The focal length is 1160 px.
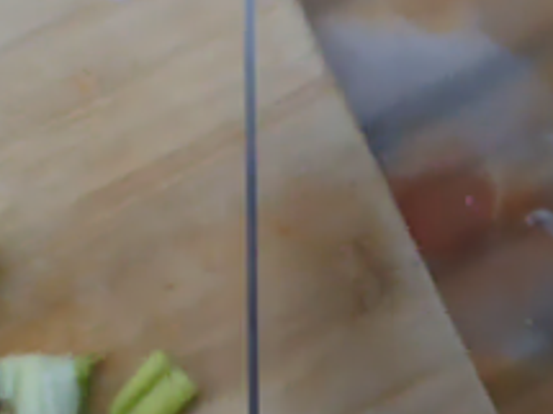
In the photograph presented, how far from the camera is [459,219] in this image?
1.059 ft

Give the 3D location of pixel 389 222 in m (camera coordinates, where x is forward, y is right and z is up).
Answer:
(0.302, 0.029, -0.004)

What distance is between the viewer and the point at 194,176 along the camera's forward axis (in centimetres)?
29.2

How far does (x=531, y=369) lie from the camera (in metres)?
0.33

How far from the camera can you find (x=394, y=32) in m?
0.32

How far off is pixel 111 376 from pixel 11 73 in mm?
78

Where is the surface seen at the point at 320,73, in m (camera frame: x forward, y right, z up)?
(0.298, 0.011, 0.034)

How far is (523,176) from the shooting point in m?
0.33

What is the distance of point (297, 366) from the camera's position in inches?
11.70

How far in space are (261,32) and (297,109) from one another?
2.1 cm

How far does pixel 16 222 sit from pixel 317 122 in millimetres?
79

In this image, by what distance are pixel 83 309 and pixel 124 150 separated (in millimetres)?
41

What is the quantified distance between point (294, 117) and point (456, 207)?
5.7cm

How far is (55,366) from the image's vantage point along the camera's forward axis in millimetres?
277

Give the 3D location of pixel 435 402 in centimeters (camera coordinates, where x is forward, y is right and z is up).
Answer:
(30.5, 4.2, -5.2)

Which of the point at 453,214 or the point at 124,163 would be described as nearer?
the point at 124,163

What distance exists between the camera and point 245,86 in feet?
0.96

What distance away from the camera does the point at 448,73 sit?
1.056ft

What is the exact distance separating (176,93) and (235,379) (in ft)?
0.24
